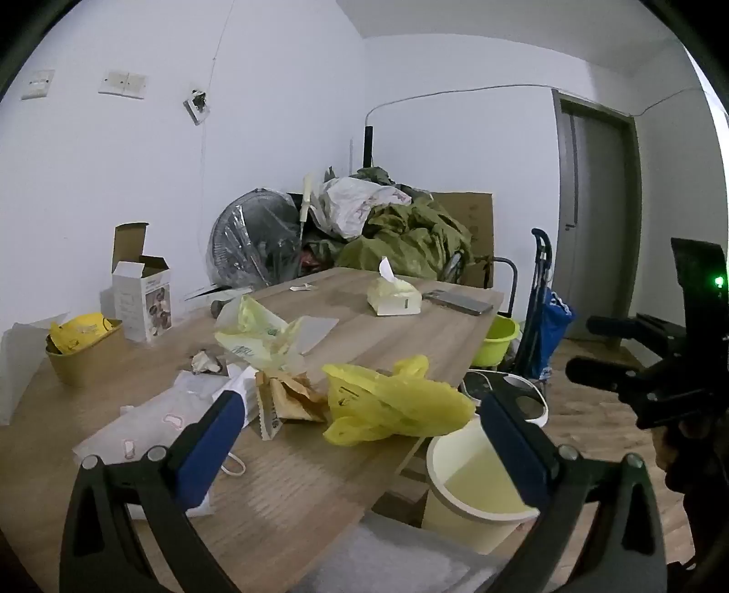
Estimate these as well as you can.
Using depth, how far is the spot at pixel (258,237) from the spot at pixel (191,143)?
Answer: Approximately 42.6 centimeters
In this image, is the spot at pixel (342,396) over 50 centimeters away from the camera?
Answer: No
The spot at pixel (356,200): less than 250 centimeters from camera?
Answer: Yes
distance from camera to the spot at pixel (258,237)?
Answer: Approximately 90.7 centimeters
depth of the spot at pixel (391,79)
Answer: Approximately 178.6 centimeters
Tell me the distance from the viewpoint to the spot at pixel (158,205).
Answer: Approximately 63.2 centimeters
